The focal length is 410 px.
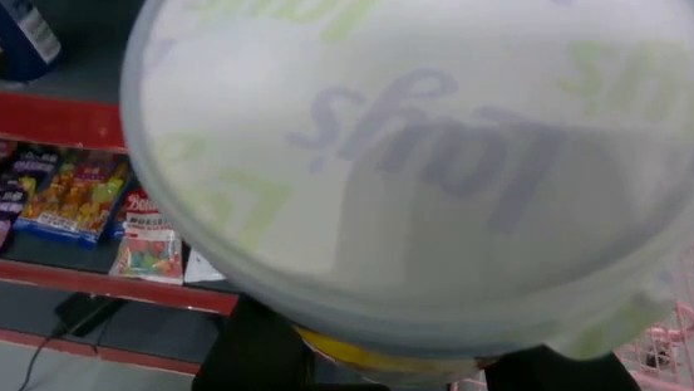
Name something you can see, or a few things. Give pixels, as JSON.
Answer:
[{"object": "yellow can", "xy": [434, 169]}]

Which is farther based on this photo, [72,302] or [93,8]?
[72,302]

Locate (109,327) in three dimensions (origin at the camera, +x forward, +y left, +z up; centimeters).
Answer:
(105.7, 61.0, -34.0)

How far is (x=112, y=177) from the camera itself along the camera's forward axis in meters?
0.779

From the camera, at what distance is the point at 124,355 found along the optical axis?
3.388 ft

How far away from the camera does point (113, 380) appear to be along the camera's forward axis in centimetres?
107.8

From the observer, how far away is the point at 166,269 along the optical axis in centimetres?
69.6

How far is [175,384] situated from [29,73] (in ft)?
3.130

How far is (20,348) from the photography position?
44.17 inches

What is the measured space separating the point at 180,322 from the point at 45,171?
1.555 feet

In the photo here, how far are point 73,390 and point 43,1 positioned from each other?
1.037m

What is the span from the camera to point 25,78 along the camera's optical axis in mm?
346

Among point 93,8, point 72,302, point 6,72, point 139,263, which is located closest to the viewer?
point 6,72

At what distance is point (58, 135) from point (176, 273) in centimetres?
39.1

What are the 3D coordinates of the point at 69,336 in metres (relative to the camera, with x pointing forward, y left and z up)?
(1.043, 0.702, -0.357)

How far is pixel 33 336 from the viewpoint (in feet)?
3.439

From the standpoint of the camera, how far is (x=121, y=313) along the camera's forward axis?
1072mm

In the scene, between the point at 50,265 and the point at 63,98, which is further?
the point at 50,265
